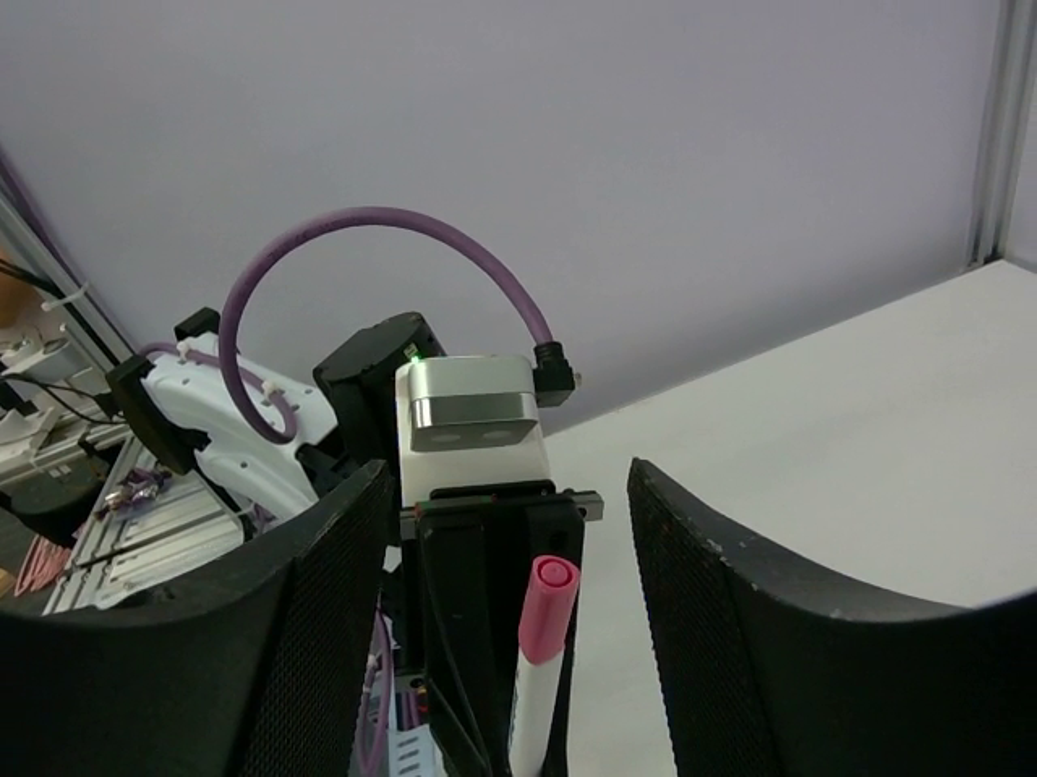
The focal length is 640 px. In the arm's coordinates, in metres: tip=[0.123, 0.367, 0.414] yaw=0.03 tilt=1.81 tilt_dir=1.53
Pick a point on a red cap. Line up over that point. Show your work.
Red cap: pixel (556, 575)
Where the gripper would land: (540, 556)
Offset right in the picture ~ 0.004 m
Offset up in the picture ~ -0.006 m
Picture right, in the arm's axes = (cos(yaw), sin(yaw)) = (cos(0.03), sin(0.03)) = (1.000, 0.030)
Picture up, in the arm's axes = (-sin(yaw), cos(yaw)) = (-0.030, 1.000)
Move = offset right * picture right + offset up * picture up = 0.004 * (1.000, 0.030) + (-0.006) * (-0.030, 1.000) = (0.004, -0.006) m
Target = tip + move = (0.123, 0.367) + (0.004, -0.006) = (0.127, 0.361) m
Length of the move = sqrt(0.004**2 + (-0.006)**2) = 0.007 m
Lined up already (within 0.02 m)? 0.007 < 0.02, so yes
